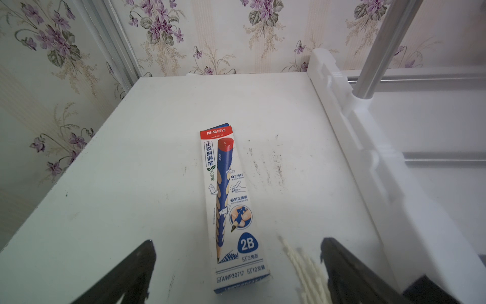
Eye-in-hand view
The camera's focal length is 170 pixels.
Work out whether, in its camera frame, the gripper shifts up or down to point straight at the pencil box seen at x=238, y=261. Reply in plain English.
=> Direction: down.
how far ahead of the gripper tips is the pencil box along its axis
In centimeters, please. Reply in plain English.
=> 2.7 centimetres in the pointing direction.
